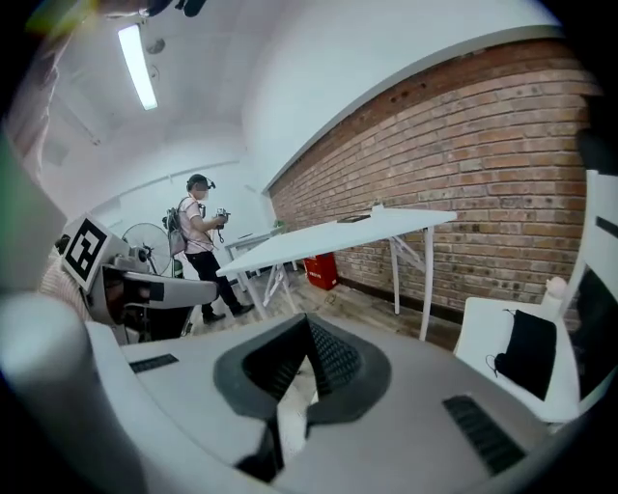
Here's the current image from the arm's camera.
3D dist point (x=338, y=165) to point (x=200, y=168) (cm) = 234.8
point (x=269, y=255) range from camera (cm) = 47.2
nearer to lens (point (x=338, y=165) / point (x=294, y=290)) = point (x=338, y=165)
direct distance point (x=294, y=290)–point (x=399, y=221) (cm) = 149.9
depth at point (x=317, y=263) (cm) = 148.0
